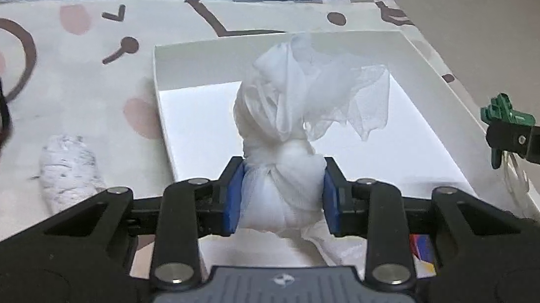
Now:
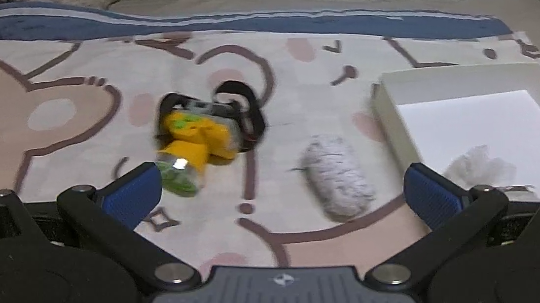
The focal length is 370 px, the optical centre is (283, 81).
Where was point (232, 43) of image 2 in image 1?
[0, 15]
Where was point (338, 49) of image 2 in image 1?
[121, 16]
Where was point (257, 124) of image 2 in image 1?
[4, 118]
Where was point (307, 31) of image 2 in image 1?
out of view
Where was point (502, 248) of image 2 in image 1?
on the gripper
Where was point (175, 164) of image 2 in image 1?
out of view
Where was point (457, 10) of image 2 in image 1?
out of view
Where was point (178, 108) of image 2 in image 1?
out of view
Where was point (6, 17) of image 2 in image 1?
out of view
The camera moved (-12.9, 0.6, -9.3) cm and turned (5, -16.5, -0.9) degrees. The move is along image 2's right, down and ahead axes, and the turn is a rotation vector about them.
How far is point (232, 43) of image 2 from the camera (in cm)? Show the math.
Same point in image 1: (0, 15)
Lens distortion: too large to triangulate
Depth by eye ≈ 46.6 cm
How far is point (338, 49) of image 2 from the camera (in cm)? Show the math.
Same point in image 1: (121, 16)
Lens distortion: too large to triangulate
Depth by eye ≈ 47.9 cm
